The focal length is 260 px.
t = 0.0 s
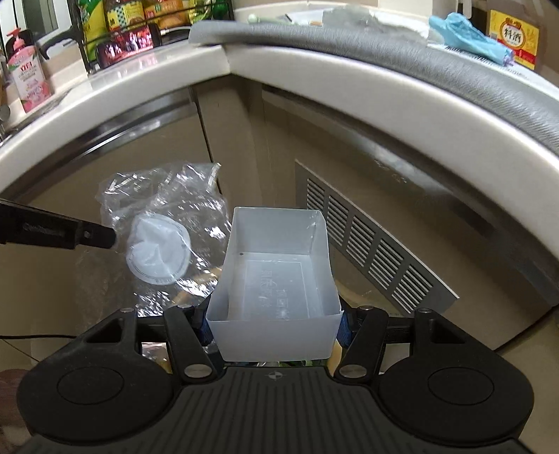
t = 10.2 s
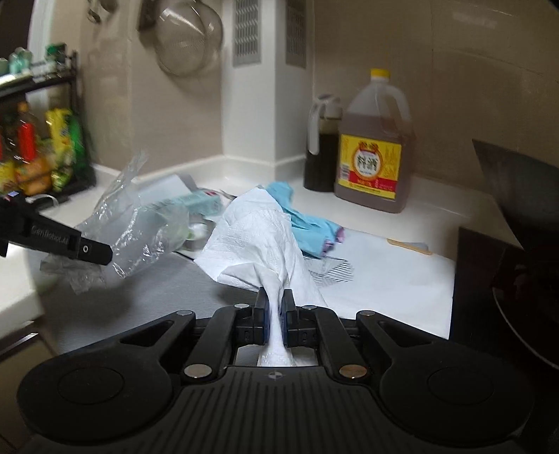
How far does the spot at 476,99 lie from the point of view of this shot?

~0.358 meters

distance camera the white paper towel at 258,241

~0.165 meters

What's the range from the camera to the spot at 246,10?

~0.413 meters

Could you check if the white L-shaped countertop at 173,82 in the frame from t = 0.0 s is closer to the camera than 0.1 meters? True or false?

False

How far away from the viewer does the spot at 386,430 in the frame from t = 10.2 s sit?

~0.035 meters

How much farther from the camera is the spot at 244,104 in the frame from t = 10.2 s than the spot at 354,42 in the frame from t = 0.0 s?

0.377 meters

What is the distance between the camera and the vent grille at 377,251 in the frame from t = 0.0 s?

~0.251 meters

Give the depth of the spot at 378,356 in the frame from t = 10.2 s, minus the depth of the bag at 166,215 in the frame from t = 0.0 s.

-0.153 meters

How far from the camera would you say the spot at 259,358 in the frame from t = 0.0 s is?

~0.106 meters

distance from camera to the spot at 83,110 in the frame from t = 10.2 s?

~0.532 meters

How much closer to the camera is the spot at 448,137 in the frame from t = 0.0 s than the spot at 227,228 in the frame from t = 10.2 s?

0.065 meters

